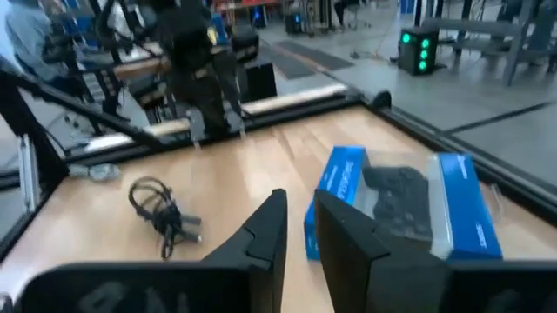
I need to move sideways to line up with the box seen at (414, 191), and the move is 16 cm to the right.
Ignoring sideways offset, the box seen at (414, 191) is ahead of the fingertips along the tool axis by 22 cm.
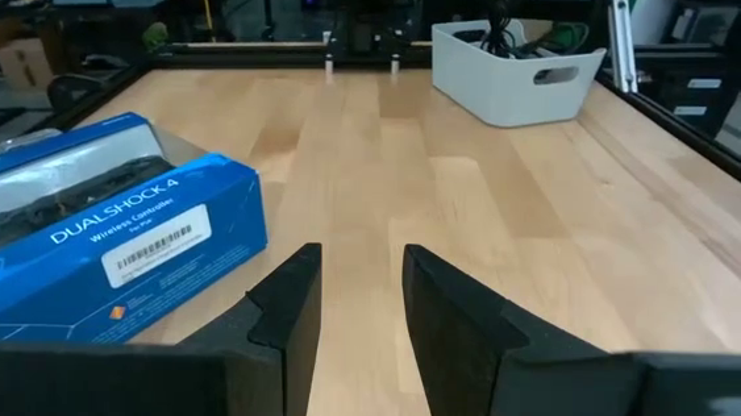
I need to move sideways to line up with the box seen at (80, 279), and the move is 14 cm to the left.
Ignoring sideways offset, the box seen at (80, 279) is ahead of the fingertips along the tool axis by 10 cm.
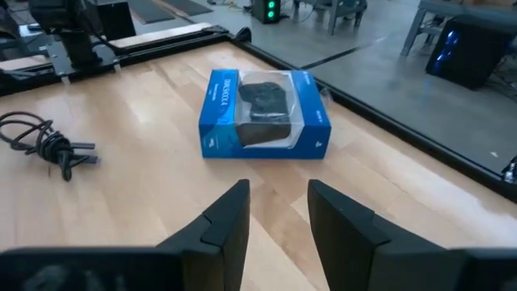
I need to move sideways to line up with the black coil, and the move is 31 cm to the left.
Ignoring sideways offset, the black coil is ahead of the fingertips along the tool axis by 25 cm.
